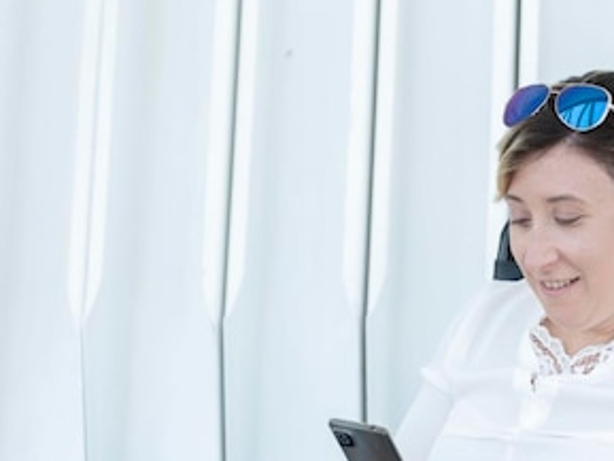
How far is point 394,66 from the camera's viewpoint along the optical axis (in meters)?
2.13

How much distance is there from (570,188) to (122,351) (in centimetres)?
116

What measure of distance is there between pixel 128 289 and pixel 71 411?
26 centimetres

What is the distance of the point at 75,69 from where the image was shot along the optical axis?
2.31 metres

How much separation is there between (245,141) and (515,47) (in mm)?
527

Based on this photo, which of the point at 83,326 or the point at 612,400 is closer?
the point at 612,400

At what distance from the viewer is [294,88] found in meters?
2.20

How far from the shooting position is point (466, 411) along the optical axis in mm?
1462

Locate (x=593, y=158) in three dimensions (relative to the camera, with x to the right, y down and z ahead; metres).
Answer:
(0.33, -0.08, 1.32)

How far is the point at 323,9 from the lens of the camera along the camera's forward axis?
2.18 metres

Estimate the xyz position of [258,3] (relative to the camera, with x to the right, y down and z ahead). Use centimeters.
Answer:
(-9, -42, 220)

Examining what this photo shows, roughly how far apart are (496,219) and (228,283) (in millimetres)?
513

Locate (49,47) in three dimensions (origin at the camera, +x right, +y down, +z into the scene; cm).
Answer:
(-49, -35, 232)

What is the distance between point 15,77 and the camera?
234cm

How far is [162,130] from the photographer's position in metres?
2.25

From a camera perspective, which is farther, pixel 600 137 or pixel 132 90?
pixel 132 90

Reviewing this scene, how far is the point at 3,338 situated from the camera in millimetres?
2315

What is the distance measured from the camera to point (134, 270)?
2.25m

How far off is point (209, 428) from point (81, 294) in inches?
13.8

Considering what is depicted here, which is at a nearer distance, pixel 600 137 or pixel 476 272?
pixel 600 137

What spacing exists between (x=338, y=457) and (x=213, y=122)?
668 millimetres
